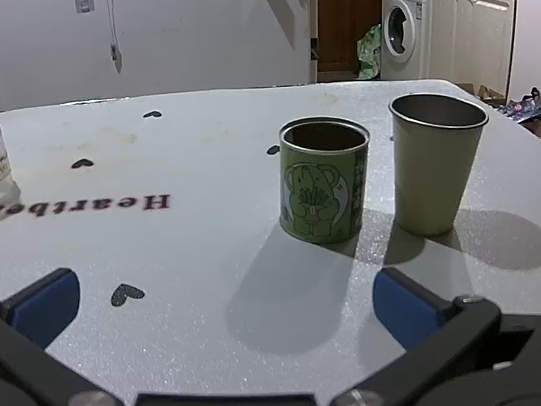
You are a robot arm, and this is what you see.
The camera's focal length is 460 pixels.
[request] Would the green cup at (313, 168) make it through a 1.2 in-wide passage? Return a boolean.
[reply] false
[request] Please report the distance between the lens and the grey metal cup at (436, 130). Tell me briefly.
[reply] Its depth is about 12.0 in.
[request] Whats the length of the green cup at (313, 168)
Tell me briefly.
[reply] It comes to about 4.2 in.
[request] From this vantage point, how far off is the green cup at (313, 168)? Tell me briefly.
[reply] 13.2 in from the camera.
